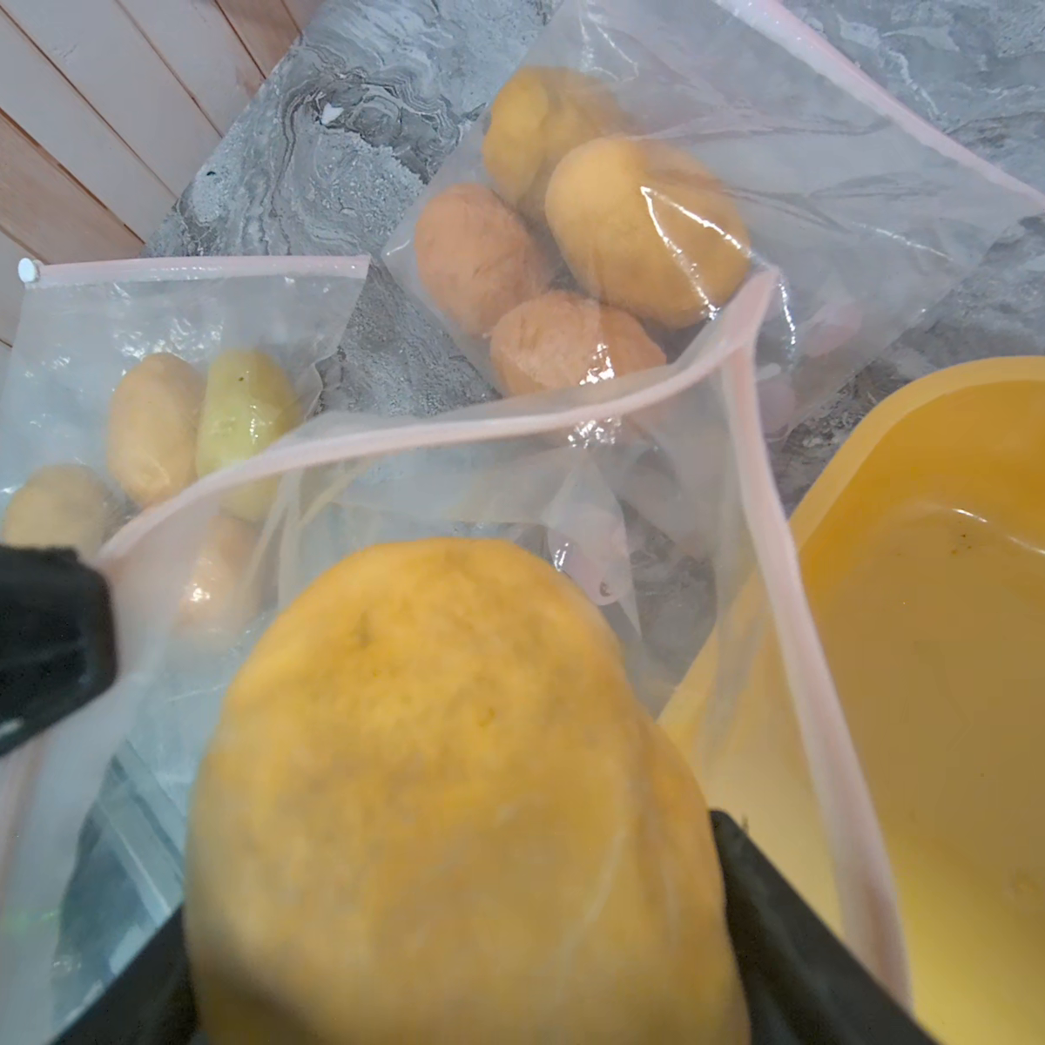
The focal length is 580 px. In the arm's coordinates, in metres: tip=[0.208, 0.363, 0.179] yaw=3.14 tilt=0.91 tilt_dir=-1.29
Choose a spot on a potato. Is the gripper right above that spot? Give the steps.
Potato: pixel (442, 770)
Going straight down, the gripper lands at: (497, 848)
Error right in the image ≈ 0.007 m, ignoring height (the point only appears left of the landing spot because of the viewpoint)
Error up in the image ≈ 0.011 m
Image right, in the arm's axes = (cos(yaw), sin(yaw)) = (cos(3.14), sin(3.14)) = (-1.000, 0.002)
Image up, in the arm's axes = (-sin(yaw), cos(yaw)) = (-0.002, -1.000)
Move = error right × image right + error up × image up = 0.007 × (-1.000, 0.002) + 0.011 × (-0.002, -1.000) = (-0.007, -0.011) m
Target = tip + move = (0.208, 0.363) + (-0.007, -0.011) = (0.201, 0.352) m
Length of the move = √((-0.007)² + (-0.011)²) = 0.013 m
Lined up (within 0.02 m)? 0.013 < 0.02, so yes
